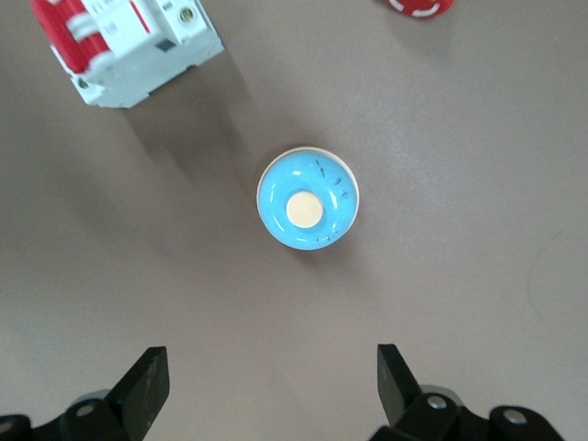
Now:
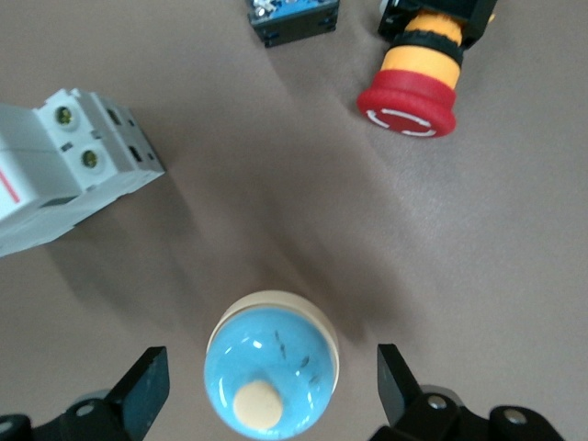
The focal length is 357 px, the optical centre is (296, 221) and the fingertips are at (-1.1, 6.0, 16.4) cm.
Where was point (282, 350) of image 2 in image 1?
[321, 171]
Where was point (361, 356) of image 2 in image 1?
[374, 197]
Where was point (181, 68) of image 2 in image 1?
out of view
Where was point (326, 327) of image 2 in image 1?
[350, 171]
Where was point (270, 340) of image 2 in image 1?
[313, 164]
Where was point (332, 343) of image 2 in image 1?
[354, 180]
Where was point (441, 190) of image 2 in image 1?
[439, 65]
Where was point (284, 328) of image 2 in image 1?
[322, 159]
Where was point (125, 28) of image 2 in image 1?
out of view
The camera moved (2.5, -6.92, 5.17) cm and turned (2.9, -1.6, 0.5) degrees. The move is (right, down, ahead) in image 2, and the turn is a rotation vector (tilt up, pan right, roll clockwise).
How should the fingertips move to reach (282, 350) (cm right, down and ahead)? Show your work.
Match in image 1: (321, 171)
Lens distortion: small
Corrected for the turn = (321, 171) rotated by (-2.9, 1.6, -0.5) degrees = (331, 189)
Disparity in y = 189 - 350 = -161 px
Pixels from centre = 189 - 221 = -32 px
Depth = (focal length * move down - pixels from centre * move ahead) / disparity = (357 * (-6.92) - (-32) * 5.17) / (-161) = (-2470.44 - (-165.44)) / (-161) = -2305 / (-161) = 14.3 cm
Right of the camera = (x - centre x) * depth / focal length = (282 - 296) * 14.3 / 357 = -0.6 cm
Down from the camera = (y - centre y) * depth / focal length = (350 - 221) * 14.3 / 357 = 5.2 cm
From the fingertips = (right, down, depth) - fingertips = (-0.6, 5.2, 14.3) - (-1.1, 6.0, 16.4) = (0.5, -0.8, -2.1) cm
Would closing now pinch that exact spot? maybe
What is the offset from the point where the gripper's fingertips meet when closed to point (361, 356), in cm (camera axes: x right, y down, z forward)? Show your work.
Match in image 1: (374, 197)
Lens distortion: small
Corrected for the turn = (374, 197) rotated by (-2.9, 1.6, -0.5) degrees = (384, 214)
Disparity in y = 214 - 356 = -142 px
Pixels from centre = 214 - 221 = -7 px
Depth = (focal length * move down - pixels from centre * move ahead) / disparity = (357 * (-6.92) - (-7) * 5.17) / (-142) = (-2470.44 - (-36.19)) / (-142) = -2434.25 / (-142) = 17.1 cm
Right of the camera = (x - centre x) * depth / focal length = (361 - 296) * 17.1 / 357 = 3.1 cm
Down from the camera = (y - centre y) * depth / focal length = (356 - 221) * 17.1 / 357 = 6.5 cm
From the fingertips = (right, down, depth) - fingertips = (3.1, 6.5, 17.1) - (-1.1, 6.0, 16.4) = (4.2, 0.5, 0.7) cm
Would closing now pinch that exact spot? maybe
